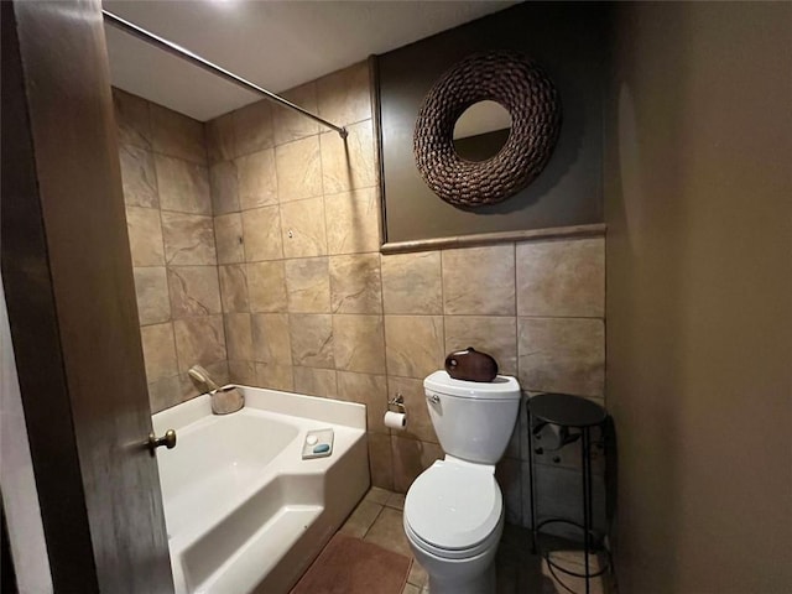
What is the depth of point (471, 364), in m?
1.388
